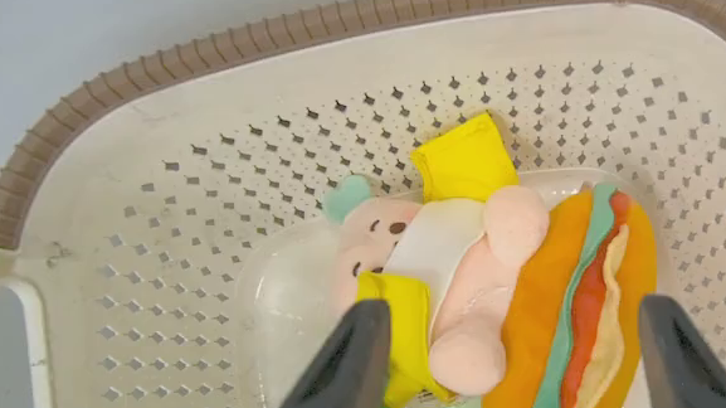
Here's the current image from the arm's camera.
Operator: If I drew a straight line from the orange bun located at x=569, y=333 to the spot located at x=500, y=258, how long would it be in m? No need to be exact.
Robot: 0.05
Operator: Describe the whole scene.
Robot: A pale basket with a brown ribbed rim is seen from above, with two dark gripper fingers at the bottom of the view. Inside lie a pink plush animal with closed eyes, a plush hot dog, and bright yellow fabric pieces.
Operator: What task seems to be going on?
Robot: Handling soft items in a basket
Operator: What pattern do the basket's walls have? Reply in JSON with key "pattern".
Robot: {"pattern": "rows of small diamond-shaped holes"}
